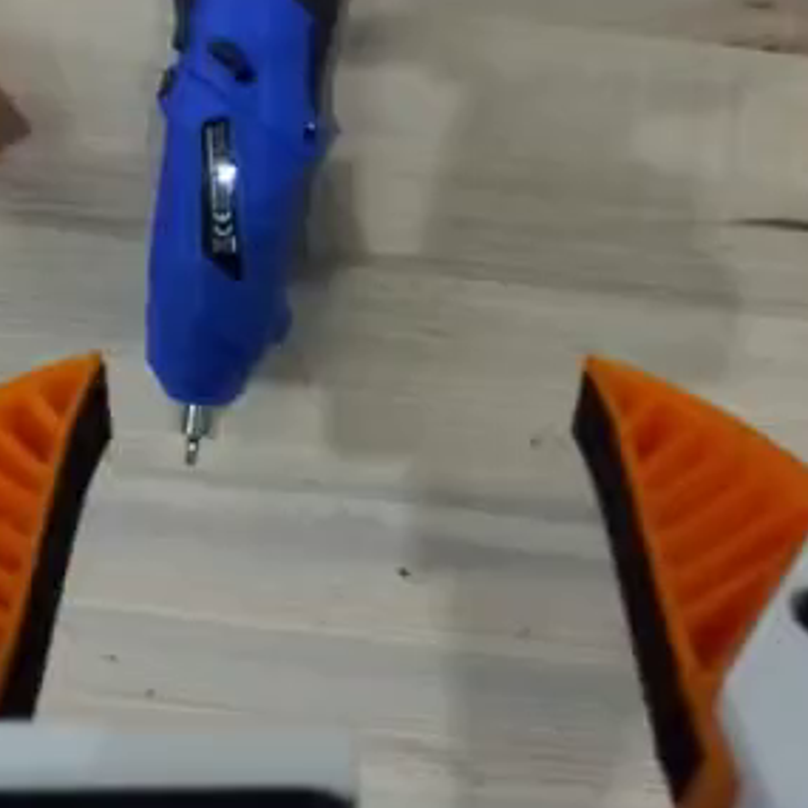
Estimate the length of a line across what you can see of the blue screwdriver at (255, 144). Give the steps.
Real size ≈ 5.2 cm
Edge pixels: (164, 137), (325, 150)
Size in pixels = sqrt((325 - 164)^2 + (150 - 137)^2) = 162 px
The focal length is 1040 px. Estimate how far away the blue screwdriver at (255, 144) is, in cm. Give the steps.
Distance = focal length * real size / size in pixels = 1040 * 5.2 / 162 = 33.4 cm
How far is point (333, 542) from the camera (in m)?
0.398
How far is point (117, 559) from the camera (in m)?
0.400
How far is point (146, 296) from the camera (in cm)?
37.9
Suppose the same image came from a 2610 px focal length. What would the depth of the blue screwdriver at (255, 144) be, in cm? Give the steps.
Distance = focal length * real size / size in pixels = 2610 * 5.2 / 162 = 83.8 cm
